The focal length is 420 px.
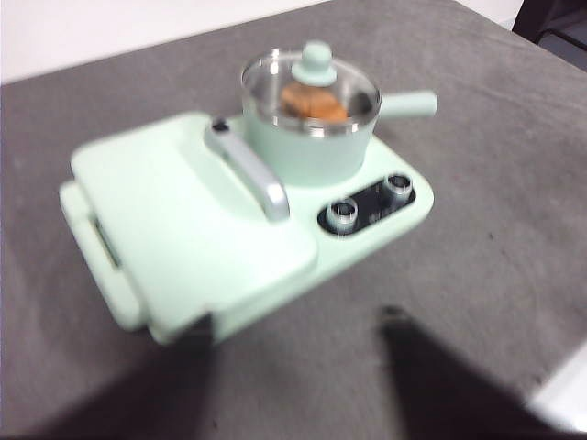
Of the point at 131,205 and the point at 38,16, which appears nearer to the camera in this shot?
the point at 131,205

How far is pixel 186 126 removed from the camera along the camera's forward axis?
48.3 centimetres

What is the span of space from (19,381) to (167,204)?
20.6 cm

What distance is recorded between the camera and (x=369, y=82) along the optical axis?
481 millimetres

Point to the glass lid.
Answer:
[271, 84]

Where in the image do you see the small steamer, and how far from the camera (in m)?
(307,151), 0.435 m

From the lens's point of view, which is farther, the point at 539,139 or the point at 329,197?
the point at 539,139

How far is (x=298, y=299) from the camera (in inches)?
17.90

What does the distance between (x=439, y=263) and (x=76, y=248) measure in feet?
1.38

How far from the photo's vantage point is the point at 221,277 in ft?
1.19

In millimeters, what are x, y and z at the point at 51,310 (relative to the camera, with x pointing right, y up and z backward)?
(-250, -91, -422)

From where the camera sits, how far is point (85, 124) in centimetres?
59.5

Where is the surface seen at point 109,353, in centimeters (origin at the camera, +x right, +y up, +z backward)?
(-18.2, -12.7, -40.1)

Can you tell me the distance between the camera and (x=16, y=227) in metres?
0.48

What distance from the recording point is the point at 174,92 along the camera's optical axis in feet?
2.17

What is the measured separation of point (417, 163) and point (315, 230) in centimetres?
25.0

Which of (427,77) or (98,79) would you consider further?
(427,77)

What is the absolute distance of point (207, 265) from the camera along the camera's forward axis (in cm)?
36.9

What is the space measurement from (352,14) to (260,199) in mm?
661
